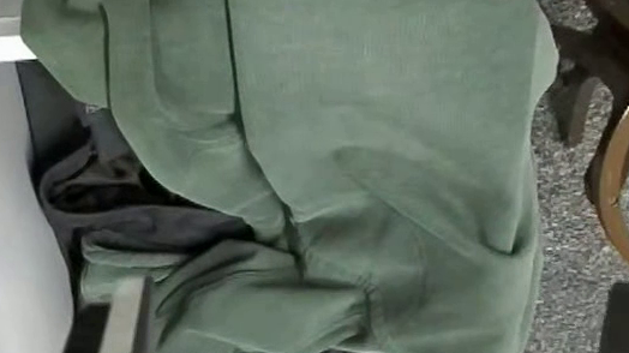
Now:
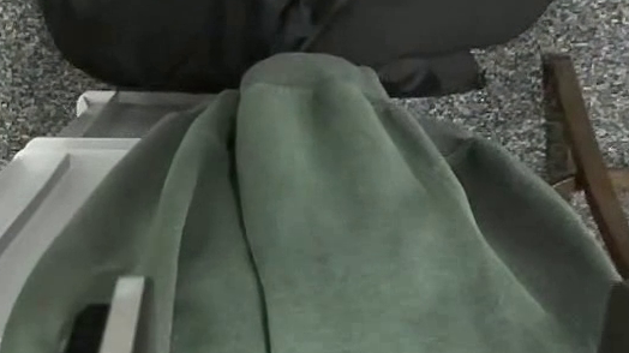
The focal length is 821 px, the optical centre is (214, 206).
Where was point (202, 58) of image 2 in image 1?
out of view
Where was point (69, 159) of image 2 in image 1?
out of view
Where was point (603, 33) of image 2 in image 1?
out of view
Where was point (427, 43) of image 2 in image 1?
out of view
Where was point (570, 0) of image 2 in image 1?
out of view
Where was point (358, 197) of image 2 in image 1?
out of view
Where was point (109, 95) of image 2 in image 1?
out of view
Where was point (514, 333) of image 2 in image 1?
out of view
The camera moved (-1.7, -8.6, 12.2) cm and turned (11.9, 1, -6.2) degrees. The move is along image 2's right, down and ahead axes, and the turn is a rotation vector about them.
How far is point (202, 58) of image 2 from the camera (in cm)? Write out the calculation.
Match in image 1: out of view, so can't triangulate
Depth ≈ 90.2 cm
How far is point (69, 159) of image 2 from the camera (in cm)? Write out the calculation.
Match in image 1: out of view, so can't triangulate
Depth ≈ 74.1 cm
